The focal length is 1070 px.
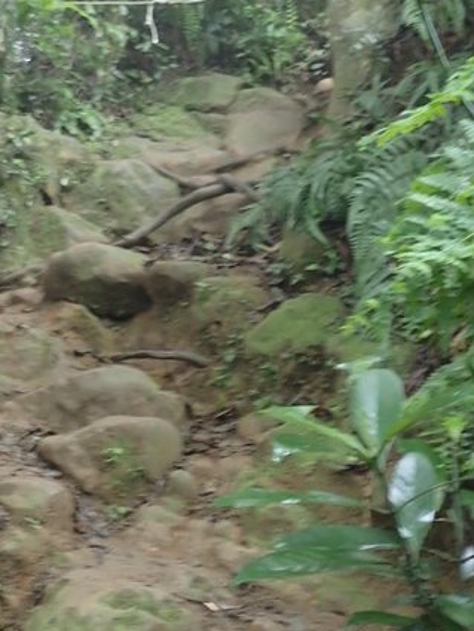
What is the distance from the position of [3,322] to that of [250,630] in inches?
101

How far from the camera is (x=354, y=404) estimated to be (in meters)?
2.25

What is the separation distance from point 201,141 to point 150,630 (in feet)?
15.4

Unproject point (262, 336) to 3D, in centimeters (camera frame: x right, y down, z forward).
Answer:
(12, 10, 514)

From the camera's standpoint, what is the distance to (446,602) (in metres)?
2.02

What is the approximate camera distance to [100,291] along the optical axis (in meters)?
5.72

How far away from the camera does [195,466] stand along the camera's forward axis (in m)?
4.71

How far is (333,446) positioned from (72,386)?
2.88 meters

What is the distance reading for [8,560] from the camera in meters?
4.07

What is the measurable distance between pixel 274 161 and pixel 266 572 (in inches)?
194

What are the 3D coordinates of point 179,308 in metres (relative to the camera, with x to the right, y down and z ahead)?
(-0.31, -0.04, 5.66)

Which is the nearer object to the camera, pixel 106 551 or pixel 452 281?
pixel 452 281

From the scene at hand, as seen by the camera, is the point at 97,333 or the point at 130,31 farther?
the point at 130,31

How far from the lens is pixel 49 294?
5749mm

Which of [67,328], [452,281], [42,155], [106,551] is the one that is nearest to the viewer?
[452,281]

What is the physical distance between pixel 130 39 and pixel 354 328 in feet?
17.0

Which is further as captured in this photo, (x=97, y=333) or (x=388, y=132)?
(x=97, y=333)

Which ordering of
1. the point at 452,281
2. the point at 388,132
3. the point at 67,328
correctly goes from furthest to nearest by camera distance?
the point at 67,328
the point at 388,132
the point at 452,281

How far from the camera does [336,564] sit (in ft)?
6.65

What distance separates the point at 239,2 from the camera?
829 cm

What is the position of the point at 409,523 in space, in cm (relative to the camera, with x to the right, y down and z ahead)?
(33, 40, 207)

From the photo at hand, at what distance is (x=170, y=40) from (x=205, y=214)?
2.63 metres

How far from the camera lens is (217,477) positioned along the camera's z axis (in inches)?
181
